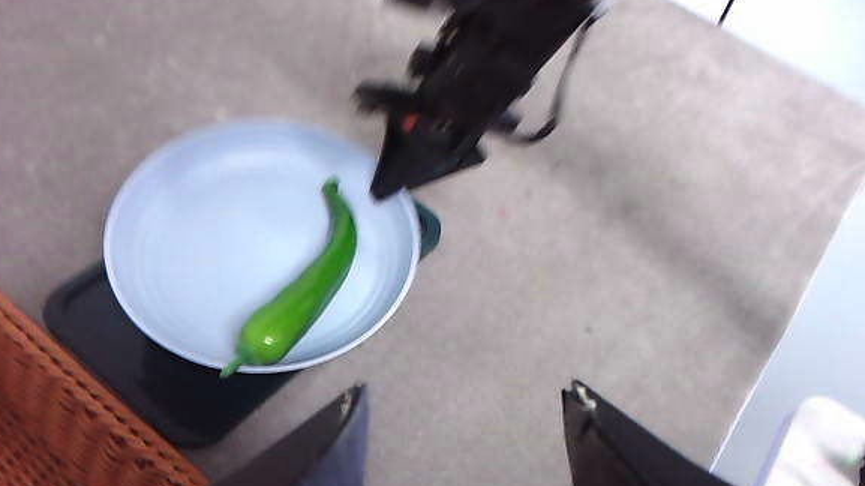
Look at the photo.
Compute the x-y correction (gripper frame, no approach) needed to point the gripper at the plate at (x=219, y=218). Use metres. Left: 0.184 metres; down: 0.071 metres.
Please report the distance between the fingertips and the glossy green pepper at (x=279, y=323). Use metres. Roughly 0.325 metres.
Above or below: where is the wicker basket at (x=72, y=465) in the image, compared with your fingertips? Below.
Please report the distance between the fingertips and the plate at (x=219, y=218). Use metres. Roughly 0.420 metres.
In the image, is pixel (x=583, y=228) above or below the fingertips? Above.
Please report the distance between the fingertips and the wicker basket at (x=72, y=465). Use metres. Roughly 0.364 metres.
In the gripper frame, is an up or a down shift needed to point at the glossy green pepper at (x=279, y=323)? Down.
